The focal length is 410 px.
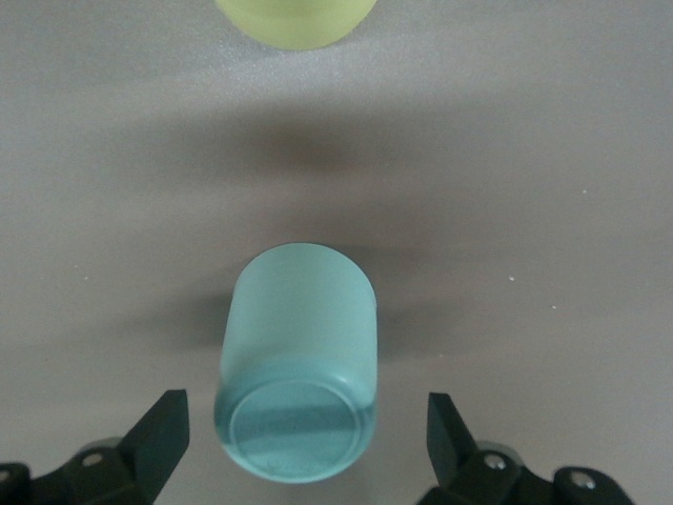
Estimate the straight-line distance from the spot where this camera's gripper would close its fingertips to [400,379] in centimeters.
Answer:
8.4

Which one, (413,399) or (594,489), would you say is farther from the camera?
(413,399)

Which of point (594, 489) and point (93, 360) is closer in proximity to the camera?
point (594, 489)

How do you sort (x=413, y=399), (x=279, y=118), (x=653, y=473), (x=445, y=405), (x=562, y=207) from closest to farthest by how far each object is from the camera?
(x=445, y=405)
(x=279, y=118)
(x=562, y=207)
(x=413, y=399)
(x=653, y=473)

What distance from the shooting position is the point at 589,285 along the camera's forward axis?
0.712 feet

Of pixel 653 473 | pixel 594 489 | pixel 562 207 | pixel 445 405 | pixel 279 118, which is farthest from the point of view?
pixel 653 473

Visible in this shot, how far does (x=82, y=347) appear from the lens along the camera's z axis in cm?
21.7

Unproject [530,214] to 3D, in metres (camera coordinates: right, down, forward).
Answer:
(0.095, -0.020, 0.201)

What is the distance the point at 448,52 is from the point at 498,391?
0.614 feet

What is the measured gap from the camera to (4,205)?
7.39 inches

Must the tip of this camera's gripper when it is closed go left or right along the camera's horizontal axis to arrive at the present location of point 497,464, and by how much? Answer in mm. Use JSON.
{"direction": "right", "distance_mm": 51}

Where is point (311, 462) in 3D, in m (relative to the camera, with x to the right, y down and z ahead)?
(-0.010, 0.073, 0.141)

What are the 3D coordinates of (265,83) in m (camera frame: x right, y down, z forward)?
(-0.032, -0.073, 0.175)

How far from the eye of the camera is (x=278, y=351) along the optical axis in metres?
0.134

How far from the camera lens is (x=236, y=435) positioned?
136 mm

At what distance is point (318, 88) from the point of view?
0.579ft

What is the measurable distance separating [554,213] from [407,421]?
0.475 feet

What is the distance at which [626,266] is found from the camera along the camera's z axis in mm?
214

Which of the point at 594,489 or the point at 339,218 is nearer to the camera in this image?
the point at 594,489

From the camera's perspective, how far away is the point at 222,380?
0.460ft

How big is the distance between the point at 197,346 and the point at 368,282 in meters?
0.099

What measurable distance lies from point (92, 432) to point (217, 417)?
0.153 m

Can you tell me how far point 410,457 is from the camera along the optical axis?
0.837 ft

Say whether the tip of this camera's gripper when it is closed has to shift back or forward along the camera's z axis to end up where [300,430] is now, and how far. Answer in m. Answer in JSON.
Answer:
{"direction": "back", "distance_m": 0.028}

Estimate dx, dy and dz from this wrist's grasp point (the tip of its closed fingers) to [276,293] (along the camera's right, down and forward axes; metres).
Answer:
(-0.015, -0.044, 0.004)

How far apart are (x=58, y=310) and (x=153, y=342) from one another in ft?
0.162

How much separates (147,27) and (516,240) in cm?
19.4
